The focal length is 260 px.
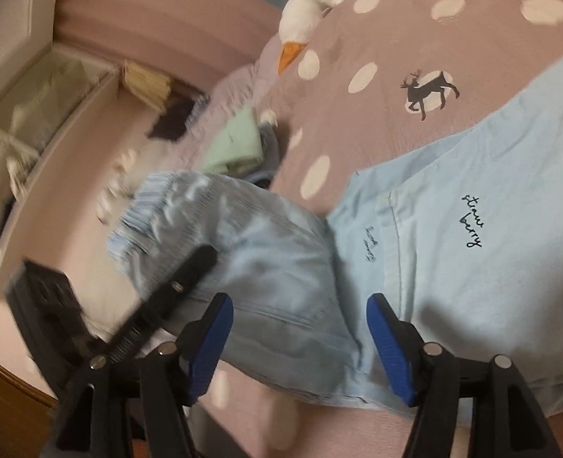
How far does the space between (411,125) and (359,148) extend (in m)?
0.077

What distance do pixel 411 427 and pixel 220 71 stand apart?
165.6 cm

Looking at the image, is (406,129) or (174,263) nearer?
(174,263)

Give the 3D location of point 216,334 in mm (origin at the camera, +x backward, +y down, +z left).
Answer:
(-95, 42, 27)

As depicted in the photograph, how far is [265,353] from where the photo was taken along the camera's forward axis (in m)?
0.155

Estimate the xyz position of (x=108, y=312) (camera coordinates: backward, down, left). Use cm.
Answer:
(-101.0, 40.7, 87.1)

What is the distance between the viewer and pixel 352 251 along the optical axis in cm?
22.2

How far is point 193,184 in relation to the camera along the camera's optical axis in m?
0.196

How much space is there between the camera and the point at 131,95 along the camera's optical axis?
4.600ft

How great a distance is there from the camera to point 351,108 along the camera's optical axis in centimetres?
33.9

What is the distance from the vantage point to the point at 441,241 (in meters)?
0.136

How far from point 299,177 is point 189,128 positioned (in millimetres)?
1039

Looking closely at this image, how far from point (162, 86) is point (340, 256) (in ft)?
5.268

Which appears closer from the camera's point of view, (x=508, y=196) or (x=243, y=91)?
(x=508, y=196)

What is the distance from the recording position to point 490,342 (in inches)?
3.32

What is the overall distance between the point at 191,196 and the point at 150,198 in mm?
37

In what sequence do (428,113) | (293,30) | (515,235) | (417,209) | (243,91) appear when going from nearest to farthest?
(515,235)
(417,209)
(428,113)
(293,30)
(243,91)

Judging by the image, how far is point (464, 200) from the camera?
0.126 metres

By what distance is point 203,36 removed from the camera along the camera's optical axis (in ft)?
3.576

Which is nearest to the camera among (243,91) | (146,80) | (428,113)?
(428,113)

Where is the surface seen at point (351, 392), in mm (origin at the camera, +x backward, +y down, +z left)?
(-153, 118, -48)

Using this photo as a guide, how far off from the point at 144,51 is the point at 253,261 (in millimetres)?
1724

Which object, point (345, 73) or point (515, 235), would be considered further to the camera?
point (345, 73)
